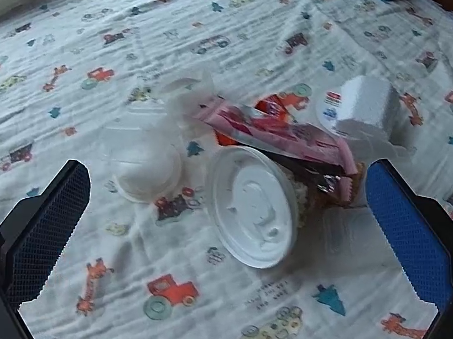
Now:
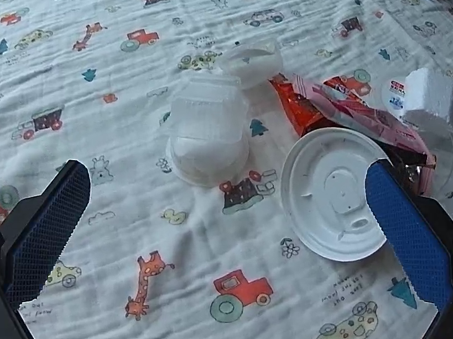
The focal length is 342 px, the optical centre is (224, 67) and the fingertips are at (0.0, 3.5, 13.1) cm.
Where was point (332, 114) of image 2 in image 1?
[231, 134]
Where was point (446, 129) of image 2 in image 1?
[380, 135]
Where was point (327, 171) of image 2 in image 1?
[241, 186]
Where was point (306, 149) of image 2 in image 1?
[221, 167]
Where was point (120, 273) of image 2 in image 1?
[73, 277]
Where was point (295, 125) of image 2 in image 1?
[220, 144]
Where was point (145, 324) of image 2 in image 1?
[91, 319]
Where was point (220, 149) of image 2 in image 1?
[151, 171]
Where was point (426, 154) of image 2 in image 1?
[341, 164]
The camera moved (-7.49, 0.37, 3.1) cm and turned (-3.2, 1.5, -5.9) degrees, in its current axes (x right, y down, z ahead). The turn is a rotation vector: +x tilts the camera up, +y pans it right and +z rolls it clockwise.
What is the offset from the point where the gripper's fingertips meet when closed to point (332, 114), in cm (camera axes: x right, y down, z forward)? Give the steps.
Match in image 1: (231, 134)
Lens distortion: small
Corrected for the turn = (231, 134) rotated by (3.2, -1.5, 5.9) degrees = (216, 114)
Shift in x = 216 - 332 = -116 px
Pixels from centre = 216 - 224 = -8 px
Depth = (focal length × move right - pixels from centre × move ahead) / shift = (342 × (-7.49) - (-8) × 3.1) / (-116) = (-2561.58 - (-24.8)) / (-116) = -2536.78 / (-116) = 21.9 cm
Right of the camera ≈ 7.2 cm
Down from the camera ≈ 3.1 cm
From the fingertips = (right, down, depth) - fingertips = (7.2, 3.1, 21.9) - (0.0, 3.5, 13.1) = (7.2, -0.4, 8.8) cm
Between the fingers? no
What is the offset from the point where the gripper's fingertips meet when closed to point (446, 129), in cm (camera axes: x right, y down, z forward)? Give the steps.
Match in image 1: (380, 135)
Lens distortion: too large to triangulate
Depth by eye ≈ 26.4 cm
Right of the camera ≈ 20.5 cm
Down from the camera ≈ 5.7 cm
From the fingertips = (right, down, depth) - fingertips = (20.5, 5.7, 26.4) - (0.0, 3.5, 13.1) = (20.5, 2.2, 13.3) cm
Between the fingers? no
